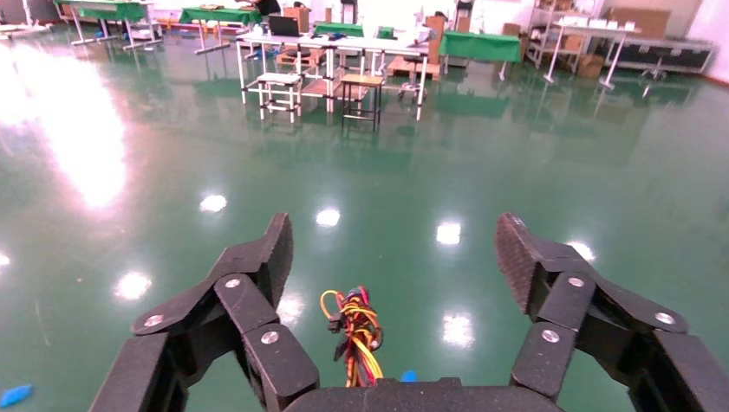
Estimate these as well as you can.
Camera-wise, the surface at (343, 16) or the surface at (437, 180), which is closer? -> The surface at (437, 180)
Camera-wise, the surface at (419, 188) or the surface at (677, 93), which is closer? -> The surface at (419, 188)
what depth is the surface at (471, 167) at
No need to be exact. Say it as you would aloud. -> Three hundred sixteen centimetres
